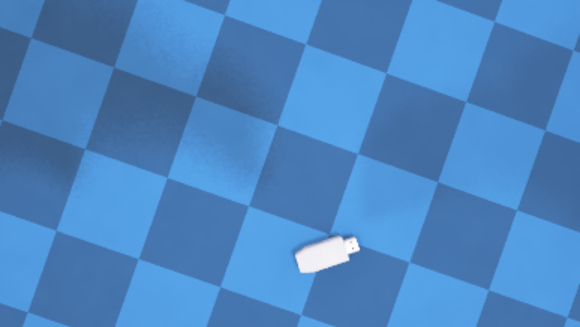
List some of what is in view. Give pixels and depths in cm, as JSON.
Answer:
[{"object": "plug", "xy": [325, 254], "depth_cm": 31.6}]

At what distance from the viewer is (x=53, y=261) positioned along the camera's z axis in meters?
0.323

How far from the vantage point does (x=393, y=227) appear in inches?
12.73

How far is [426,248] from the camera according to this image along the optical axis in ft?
1.063

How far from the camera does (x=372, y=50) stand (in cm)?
32.0

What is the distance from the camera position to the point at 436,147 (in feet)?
1.057

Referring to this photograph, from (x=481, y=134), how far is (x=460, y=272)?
0.075m

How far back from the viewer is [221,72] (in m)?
0.320

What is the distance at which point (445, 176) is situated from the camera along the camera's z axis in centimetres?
32.3

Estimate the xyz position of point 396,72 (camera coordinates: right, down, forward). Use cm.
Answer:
(5.7, -4.9, 32.1)

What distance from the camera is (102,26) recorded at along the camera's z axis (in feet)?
1.046

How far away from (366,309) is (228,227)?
8.6 cm

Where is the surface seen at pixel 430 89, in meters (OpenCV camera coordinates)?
(0.076, -0.040, 0.321)
